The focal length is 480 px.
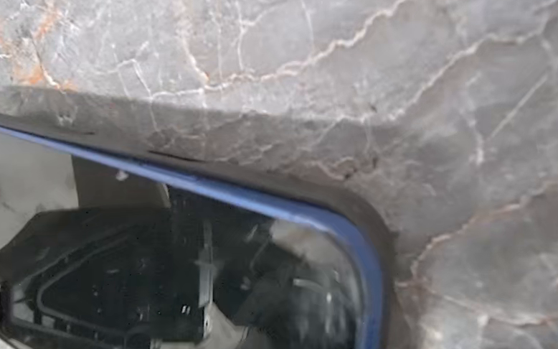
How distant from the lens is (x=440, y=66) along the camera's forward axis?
0.09 m

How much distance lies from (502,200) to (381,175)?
0.02m

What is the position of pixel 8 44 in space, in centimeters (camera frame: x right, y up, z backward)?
(-8.8, 3.9, -16.1)

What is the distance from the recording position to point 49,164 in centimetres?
13.5

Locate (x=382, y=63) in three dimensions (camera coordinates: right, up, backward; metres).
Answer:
(0.020, 0.020, -0.095)

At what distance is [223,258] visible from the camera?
10.0 cm

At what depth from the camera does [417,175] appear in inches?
3.67

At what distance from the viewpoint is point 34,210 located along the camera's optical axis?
143mm

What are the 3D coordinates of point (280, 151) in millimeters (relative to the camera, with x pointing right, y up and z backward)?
(1, 5, -110)

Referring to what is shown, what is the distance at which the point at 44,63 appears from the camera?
0.15 meters

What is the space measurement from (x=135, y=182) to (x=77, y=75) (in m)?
0.05

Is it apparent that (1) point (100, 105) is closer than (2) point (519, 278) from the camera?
No

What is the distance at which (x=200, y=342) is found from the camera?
0.11m

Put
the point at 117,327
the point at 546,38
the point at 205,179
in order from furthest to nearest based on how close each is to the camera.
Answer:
the point at 117,327
the point at 205,179
the point at 546,38

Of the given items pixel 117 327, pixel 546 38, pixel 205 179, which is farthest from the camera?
pixel 117 327

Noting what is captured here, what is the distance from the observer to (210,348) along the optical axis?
106mm

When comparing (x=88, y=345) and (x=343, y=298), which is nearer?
(x=343, y=298)

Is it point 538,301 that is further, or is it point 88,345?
point 88,345

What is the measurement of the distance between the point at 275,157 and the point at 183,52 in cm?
3.5

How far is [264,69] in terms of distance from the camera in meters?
0.11

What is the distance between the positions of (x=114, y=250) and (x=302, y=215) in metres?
0.06
